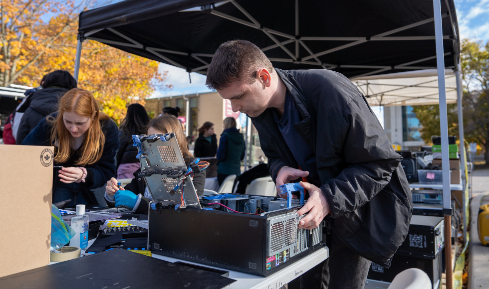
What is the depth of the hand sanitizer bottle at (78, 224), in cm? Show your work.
Edge pixels: (84, 204), (80, 248)
Actual size ≈ 17.4 cm
Size in pixels = √((84 − 80)² + (248 − 204)²) = 44 px
Focal length ≈ 320 px
Depth = focal length × actual size / size in pixels = 320 × 17.4 / 44 = 126.5 cm
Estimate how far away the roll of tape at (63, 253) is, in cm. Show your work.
Edge pixels: (50, 256), (80, 249)
Actual size ≈ 10.9 cm
Size in pixels = √((80 − 50)² + (256 − 249)²) = 31 px
Depth = focal length × actual size / size in pixels = 320 × 10.9 / 31 = 112.5 cm
